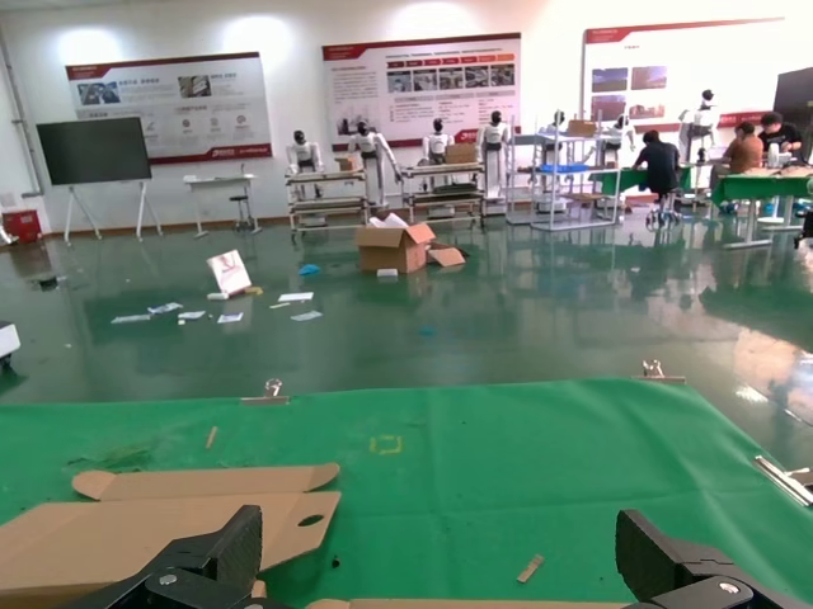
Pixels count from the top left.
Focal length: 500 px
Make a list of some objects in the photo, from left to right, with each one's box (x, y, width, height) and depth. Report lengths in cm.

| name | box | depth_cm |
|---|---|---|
| open cardboard box | [0, 464, 340, 145] | 43.3 |
| red box | [3, 211, 39, 33] | 626.6 |
| large black screen | [37, 118, 114, 67] | 606.1 |
| wall poster board | [66, 52, 206, 112] | 614.8 |
| white desk | [183, 174, 74, 65] | 649.2 |
| small cardboard scrap | [207, 250, 45, 46] | 405.9 |
| metal binder clip | [241, 379, 49, 26] | 80.7 |
| metal rack cart | [286, 170, 82, 69] | 677.8 |
| white humanoid robot | [287, 131, 38, 69] | 639.6 |
| wall poster board | [323, 33, 198, 117] | 627.9 |
| white humanoid robot | [348, 121, 53, 86] | 650.7 |
| metal rack cart | [401, 162, 84, 61] | 679.8 |
| white humanoid robot | [422, 118, 33, 70] | 653.2 |
| white humanoid robot | [476, 110, 35, 89] | 673.2 |
| wall poster board | [582, 19, 202, 113] | 593.3 |
| white humanoid robot | [678, 90, 42, 72] | 602.0 |

